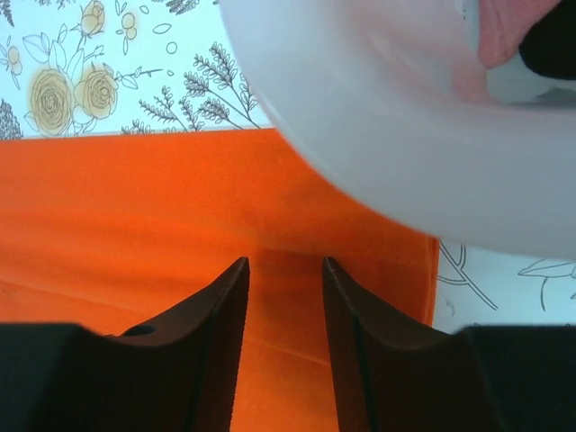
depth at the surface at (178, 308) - 9.1 centimetres
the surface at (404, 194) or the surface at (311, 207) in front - the surface at (404, 194)
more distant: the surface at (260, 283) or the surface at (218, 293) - the surface at (260, 283)
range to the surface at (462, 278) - 13.3 centimetres
